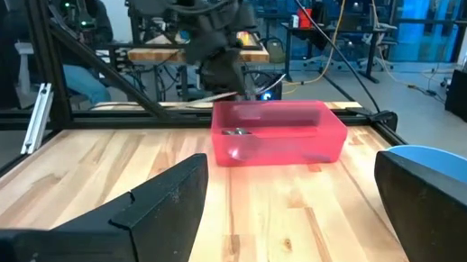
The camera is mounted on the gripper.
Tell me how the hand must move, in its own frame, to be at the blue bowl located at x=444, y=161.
26.3 centimetres right, 17.1 centimetres down and 31.3 centimetres forward
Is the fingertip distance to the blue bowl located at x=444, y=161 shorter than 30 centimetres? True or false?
false
